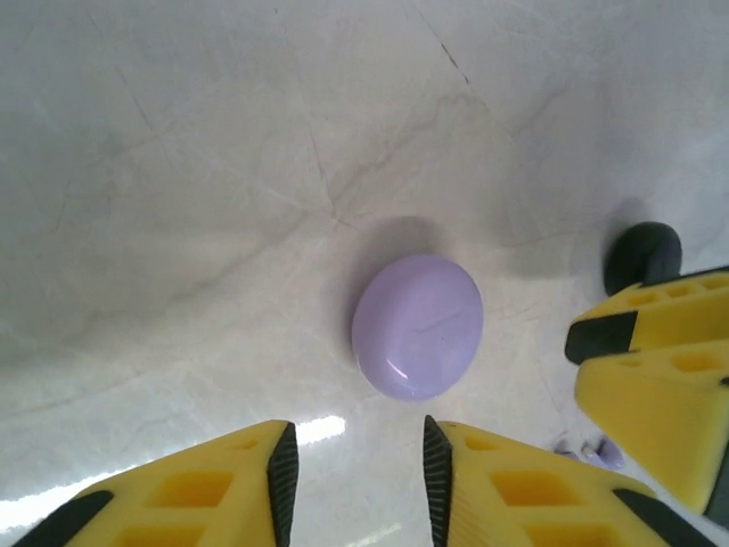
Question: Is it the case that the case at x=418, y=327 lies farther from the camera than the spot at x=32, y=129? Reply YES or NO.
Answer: YES

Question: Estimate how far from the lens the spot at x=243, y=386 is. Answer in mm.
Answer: 131 millimeters

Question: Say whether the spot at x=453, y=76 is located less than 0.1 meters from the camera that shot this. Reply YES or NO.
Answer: NO

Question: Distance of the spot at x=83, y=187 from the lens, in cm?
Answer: 10.0 centimeters

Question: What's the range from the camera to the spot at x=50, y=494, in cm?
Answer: 10.8 centimeters

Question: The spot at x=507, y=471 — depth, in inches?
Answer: 2.8 inches

